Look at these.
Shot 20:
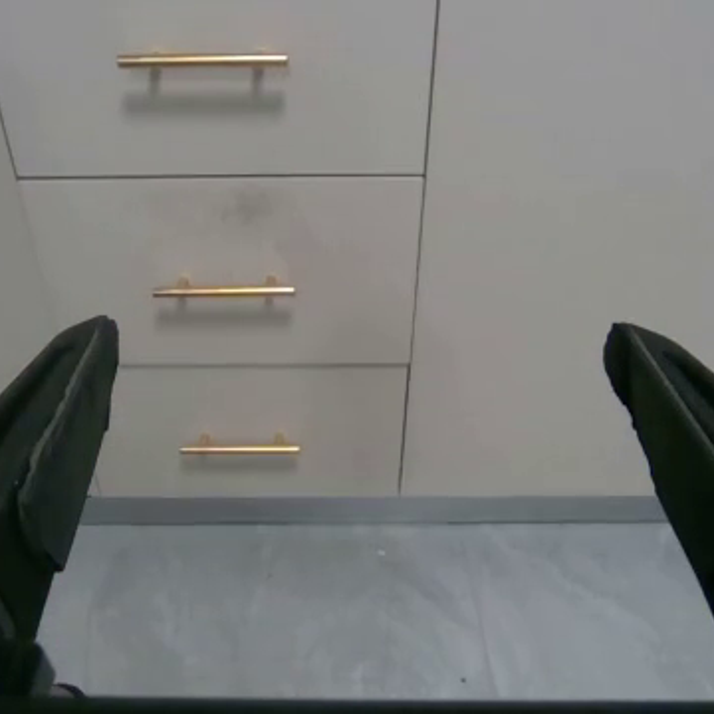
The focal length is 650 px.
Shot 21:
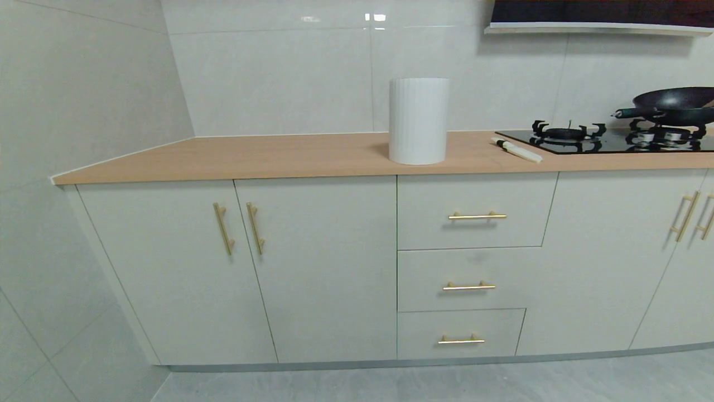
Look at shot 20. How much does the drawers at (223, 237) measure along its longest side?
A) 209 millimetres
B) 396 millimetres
B
